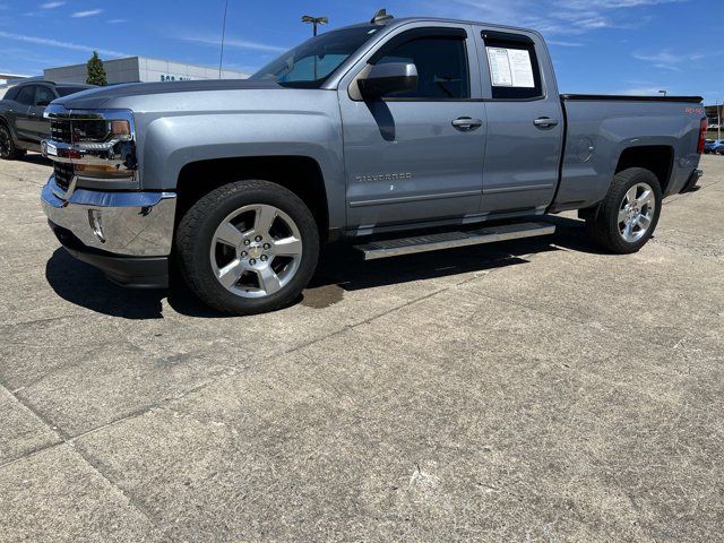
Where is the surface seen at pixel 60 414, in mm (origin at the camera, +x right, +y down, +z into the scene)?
(-1296, 615, 2557)

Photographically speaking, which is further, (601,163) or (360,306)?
(601,163)

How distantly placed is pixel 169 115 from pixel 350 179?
3.99 ft

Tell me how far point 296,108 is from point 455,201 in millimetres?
1456

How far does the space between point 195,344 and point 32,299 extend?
4.77ft

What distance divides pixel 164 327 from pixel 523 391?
83.2 inches

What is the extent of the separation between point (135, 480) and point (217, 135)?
6.54 ft

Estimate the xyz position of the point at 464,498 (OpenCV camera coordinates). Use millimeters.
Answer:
(365, 809, 2121)

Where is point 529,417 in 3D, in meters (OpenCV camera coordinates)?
(0.76, 0.66, 2.68)

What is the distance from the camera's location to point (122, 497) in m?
2.06

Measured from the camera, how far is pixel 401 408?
2719 millimetres

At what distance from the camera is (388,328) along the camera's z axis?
3688 mm

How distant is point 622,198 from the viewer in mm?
5598

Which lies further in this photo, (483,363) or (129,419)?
(483,363)

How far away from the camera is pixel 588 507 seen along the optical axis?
210 centimetres

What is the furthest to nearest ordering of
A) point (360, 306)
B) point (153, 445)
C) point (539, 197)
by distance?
point (539, 197) → point (360, 306) → point (153, 445)

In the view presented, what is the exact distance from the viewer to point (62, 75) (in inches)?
2395

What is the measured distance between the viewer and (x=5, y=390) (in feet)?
9.00

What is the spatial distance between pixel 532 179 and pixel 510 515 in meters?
3.38

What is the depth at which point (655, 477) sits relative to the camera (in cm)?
228

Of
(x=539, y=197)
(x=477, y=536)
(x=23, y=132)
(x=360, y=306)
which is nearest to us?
(x=477, y=536)

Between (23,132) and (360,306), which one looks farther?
(23,132)

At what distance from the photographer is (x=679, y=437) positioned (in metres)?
2.56
